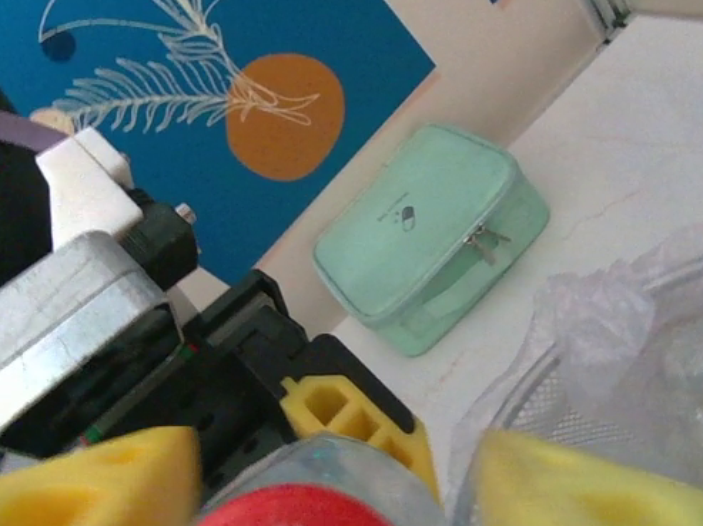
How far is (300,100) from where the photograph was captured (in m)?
0.700

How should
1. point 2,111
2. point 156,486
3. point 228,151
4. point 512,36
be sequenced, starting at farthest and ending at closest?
point 512,36 > point 228,151 > point 2,111 > point 156,486

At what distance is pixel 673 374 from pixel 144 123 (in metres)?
0.595

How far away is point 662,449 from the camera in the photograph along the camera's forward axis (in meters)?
0.215

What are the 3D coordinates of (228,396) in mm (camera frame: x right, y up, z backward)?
(-35, -38, -160)

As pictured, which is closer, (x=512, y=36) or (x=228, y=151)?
(x=228, y=151)

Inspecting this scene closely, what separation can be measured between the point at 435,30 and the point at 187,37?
1.045 feet

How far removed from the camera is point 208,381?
0.160 metres

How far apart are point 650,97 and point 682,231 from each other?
0.517 meters

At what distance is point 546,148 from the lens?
2.356ft

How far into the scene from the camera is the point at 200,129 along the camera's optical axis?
2.189 ft

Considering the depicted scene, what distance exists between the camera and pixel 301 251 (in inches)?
31.41

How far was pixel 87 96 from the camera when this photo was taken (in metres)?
0.605

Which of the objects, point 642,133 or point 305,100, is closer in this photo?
point 642,133

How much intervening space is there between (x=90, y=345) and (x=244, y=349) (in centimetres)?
6.4

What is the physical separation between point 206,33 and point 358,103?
0.695ft

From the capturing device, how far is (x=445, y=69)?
2.492 ft

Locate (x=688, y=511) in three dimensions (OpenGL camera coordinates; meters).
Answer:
(0.039, -0.029, -0.067)

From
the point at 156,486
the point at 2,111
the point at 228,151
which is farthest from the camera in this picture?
the point at 228,151

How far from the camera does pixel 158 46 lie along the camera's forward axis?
610 mm

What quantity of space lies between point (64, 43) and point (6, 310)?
0.580 metres

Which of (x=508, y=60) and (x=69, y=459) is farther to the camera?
(x=508, y=60)

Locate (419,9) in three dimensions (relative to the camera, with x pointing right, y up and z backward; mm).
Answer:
(86, 322, -707)
